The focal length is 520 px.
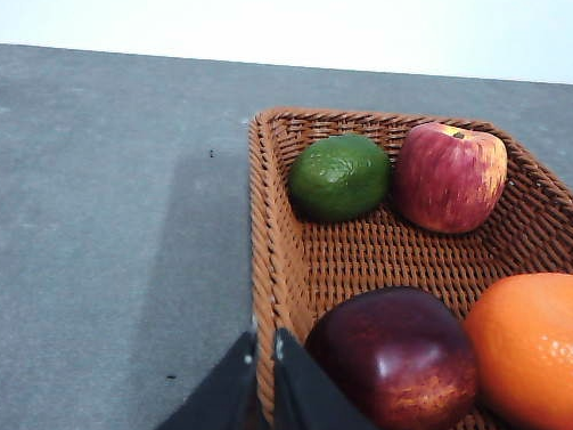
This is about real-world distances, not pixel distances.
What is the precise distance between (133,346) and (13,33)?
0.582 meters

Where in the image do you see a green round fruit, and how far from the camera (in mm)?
(340, 177), 334 mm

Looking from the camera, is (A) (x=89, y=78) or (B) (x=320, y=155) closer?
(B) (x=320, y=155)

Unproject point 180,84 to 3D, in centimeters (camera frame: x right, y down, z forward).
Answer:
(-12.7, -15.5, 61.7)

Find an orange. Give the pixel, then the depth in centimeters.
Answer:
(547, 353), 20.5 centimeters

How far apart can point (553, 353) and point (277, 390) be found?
14.6 cm

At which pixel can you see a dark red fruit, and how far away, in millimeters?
(399, 358), 193 millimeters

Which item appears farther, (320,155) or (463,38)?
(463,38)

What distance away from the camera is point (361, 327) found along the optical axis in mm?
202

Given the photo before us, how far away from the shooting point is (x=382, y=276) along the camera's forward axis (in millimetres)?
322

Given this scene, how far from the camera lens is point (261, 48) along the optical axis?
2.323 feet

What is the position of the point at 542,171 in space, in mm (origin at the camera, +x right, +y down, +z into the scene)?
(169, -29, 350)

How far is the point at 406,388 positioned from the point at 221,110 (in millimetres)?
427

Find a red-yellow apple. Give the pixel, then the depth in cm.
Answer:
[450,176], 33.0 cm

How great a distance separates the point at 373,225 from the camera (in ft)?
1.217

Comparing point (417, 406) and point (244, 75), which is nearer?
point (417, 406)

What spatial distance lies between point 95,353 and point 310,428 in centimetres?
21.2

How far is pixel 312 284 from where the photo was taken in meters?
0.306

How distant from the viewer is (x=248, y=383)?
3.86 inches

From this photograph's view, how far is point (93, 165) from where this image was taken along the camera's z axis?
0.430 metres

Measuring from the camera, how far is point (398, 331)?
199 millimetres
